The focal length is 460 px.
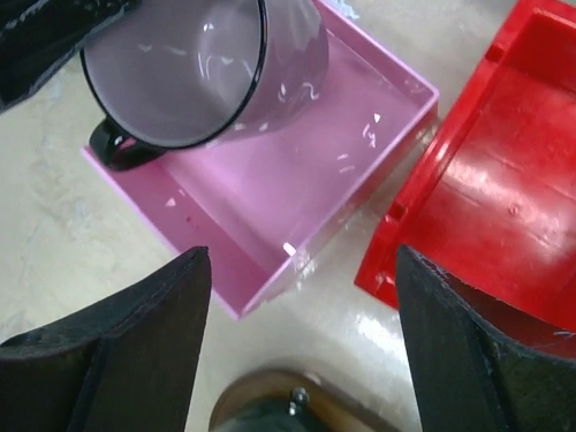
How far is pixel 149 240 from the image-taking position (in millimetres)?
364

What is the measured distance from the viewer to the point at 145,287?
0.348 ft

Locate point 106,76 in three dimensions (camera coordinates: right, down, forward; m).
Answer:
(-0.079, -0.061, 0.197)

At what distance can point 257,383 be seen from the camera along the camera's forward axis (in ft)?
1.011

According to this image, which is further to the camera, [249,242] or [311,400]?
[249,242]

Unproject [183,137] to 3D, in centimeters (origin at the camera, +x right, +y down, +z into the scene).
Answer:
(-4.4, -3.3, 19.3)

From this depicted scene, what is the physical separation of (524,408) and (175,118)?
0.186 m

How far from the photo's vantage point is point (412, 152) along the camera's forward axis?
0.967ft

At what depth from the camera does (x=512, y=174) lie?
0.277 metres

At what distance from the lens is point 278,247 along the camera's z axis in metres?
0.327

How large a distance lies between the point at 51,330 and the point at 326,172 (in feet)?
0.812

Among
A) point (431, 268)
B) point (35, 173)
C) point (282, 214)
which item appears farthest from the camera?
point (35, 173)

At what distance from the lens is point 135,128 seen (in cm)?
19.3

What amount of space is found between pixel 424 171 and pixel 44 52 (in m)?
0.173

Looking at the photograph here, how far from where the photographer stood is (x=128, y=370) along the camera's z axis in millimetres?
83

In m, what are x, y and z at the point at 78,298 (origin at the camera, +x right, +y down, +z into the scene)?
(-0.175, 0.069, 0.387)

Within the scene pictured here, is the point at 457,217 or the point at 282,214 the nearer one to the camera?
the point at 457,217

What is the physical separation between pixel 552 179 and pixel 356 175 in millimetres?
122

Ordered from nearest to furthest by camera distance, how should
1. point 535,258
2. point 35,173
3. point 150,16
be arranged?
point 150,16, point 535,258, point 35,173

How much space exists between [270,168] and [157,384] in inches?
9.48

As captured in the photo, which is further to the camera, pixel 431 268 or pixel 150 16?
pixel 150 16

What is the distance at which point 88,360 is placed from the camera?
0.223 ft

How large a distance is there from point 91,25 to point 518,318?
0.610 ft
